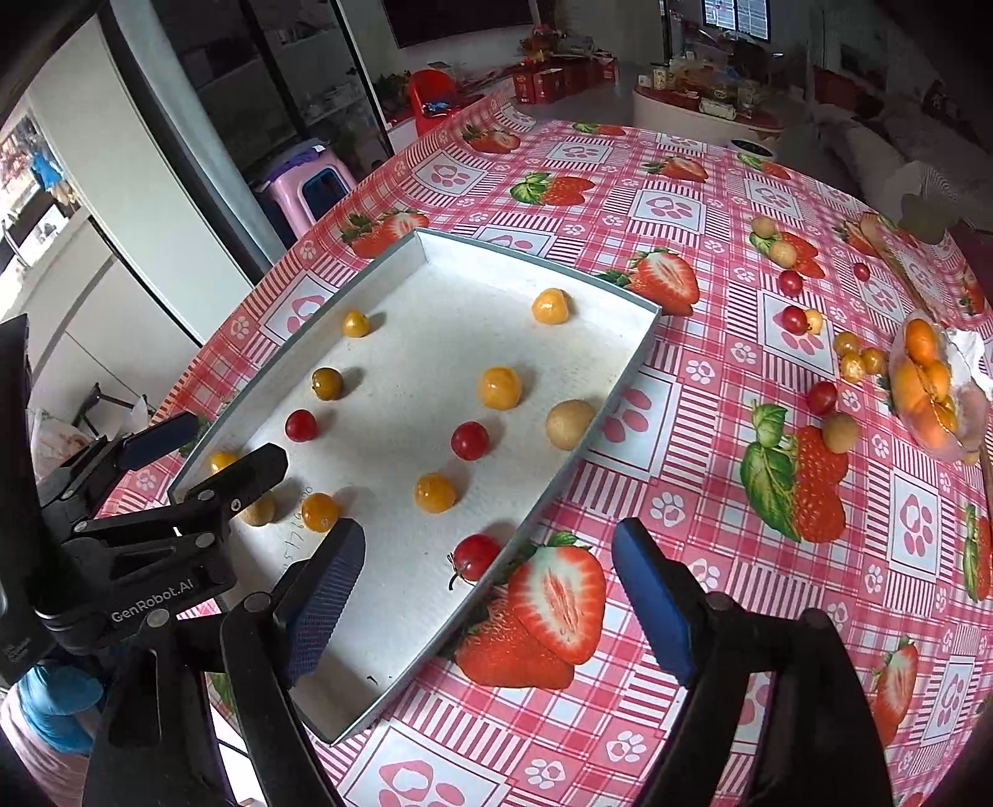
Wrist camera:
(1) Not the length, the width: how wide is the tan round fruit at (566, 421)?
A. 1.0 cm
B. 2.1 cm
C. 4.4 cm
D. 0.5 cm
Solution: B
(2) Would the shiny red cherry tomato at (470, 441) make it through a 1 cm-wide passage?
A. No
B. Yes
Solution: A
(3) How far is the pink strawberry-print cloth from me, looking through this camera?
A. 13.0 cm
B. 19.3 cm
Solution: B
